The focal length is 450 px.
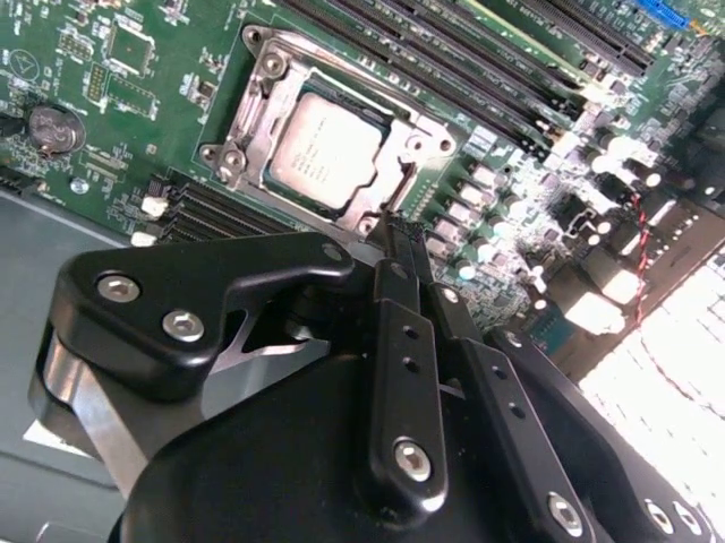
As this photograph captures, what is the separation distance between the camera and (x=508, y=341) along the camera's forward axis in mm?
118

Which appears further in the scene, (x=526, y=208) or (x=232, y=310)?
(x=526, y=208)

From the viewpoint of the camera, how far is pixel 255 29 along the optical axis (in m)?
0.182

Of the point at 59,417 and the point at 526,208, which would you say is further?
the point at 526,208

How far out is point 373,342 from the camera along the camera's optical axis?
3.51 inches

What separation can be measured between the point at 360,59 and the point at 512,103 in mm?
68

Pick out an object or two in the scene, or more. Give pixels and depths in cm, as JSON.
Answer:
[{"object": "cpu", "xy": [323, 153], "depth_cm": 20.0}]

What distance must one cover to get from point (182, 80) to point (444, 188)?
0.418 feet

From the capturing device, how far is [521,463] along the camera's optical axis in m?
0.071

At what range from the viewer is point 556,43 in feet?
0.604

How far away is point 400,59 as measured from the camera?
0.607 feet

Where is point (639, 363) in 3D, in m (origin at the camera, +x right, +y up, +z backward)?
(0.126, -0.043, -0.201)

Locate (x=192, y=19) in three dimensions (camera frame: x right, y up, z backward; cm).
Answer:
(-7.0, 10.2, -18.2)

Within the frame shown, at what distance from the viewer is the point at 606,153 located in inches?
7.83

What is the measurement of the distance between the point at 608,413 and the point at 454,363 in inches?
5.78

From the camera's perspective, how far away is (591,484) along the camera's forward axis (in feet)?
0.291

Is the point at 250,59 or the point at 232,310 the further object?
the point at 250,59
